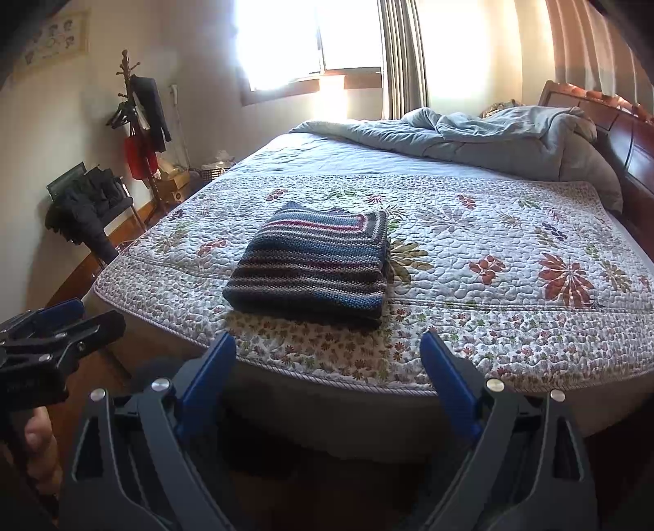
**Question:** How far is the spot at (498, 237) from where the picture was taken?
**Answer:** 19.2 inches

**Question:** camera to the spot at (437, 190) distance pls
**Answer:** 28.4 inches

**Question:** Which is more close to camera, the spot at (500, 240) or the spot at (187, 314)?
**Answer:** the spot at (187, 314)

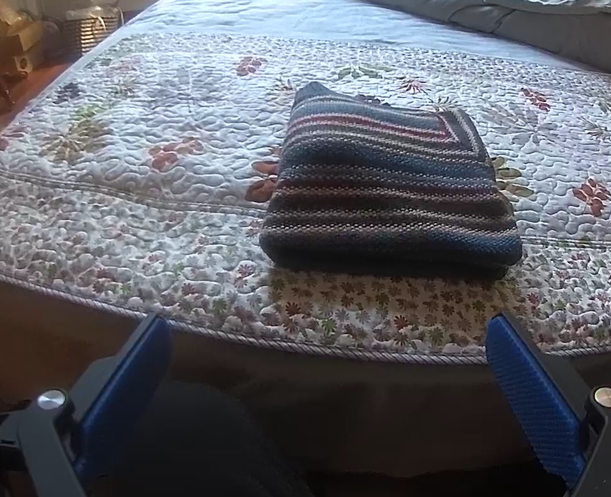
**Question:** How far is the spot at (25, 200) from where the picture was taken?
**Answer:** 16.7 inches

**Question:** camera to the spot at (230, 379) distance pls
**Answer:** 13.8 inches

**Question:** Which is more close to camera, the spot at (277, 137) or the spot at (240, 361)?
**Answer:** the spot at (240, 361)

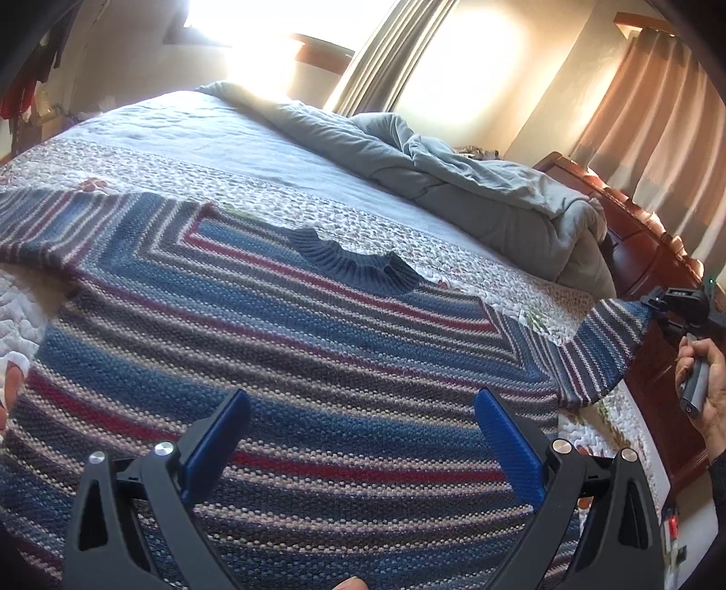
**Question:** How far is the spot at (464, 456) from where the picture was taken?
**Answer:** 7.7 inches

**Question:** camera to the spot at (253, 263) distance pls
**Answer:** 10.4 inches

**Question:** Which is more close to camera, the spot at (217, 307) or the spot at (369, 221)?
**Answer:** the spot at (217, 307)

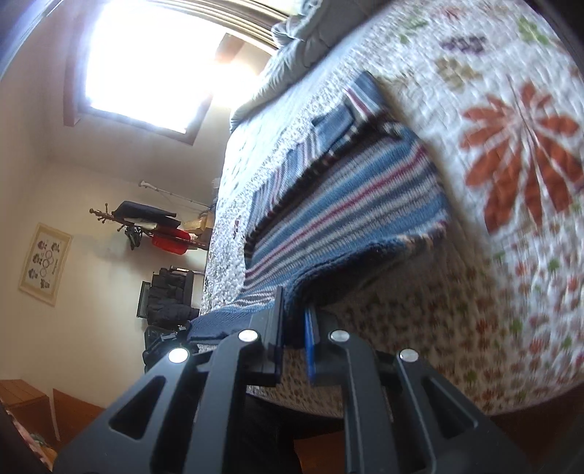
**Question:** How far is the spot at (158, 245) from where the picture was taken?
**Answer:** 87.6 inches

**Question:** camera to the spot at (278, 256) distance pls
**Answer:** 18.0 inches

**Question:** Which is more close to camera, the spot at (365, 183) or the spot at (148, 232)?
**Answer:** the spot at (365, 183)

